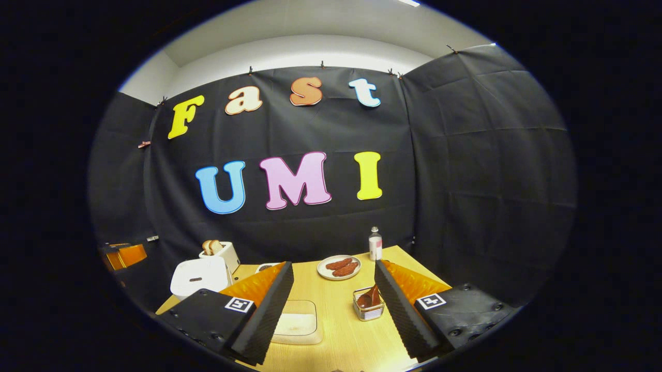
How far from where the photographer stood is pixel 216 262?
0.46 m

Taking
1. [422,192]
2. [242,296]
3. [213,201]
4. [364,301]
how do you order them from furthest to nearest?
[422,192]
[213,201]
[364,301]
[242,296]

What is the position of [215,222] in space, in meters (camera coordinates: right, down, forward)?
(-0.676, 0.217, 0.769)

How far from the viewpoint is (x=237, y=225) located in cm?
80.1

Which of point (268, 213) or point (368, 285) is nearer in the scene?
point (368, 285)

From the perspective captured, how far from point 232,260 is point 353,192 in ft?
2.62

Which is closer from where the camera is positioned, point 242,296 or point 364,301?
point 242,296

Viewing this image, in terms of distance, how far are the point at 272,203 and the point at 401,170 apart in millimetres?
809

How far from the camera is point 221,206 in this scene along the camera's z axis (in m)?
0.77

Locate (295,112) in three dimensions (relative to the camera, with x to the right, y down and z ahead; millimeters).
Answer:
(-213, -505, 845)

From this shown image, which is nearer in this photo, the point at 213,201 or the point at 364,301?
the point at 364,301

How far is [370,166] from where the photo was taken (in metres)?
0.95

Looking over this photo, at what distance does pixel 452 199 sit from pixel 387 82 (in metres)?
1.10

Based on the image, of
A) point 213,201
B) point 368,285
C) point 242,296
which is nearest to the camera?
point 242,296

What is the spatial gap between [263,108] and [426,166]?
1099 mm

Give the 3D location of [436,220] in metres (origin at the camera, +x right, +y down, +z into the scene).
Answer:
(0.663, 0.223, 0.887)

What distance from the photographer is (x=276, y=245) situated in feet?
2.81

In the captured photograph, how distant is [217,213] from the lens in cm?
76.5

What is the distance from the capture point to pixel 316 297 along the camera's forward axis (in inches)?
19.37

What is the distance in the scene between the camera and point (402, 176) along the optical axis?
1003mm

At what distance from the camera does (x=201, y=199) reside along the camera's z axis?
741 mm

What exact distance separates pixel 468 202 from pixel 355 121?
0.87 metres

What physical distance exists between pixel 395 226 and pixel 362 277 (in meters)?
0.52
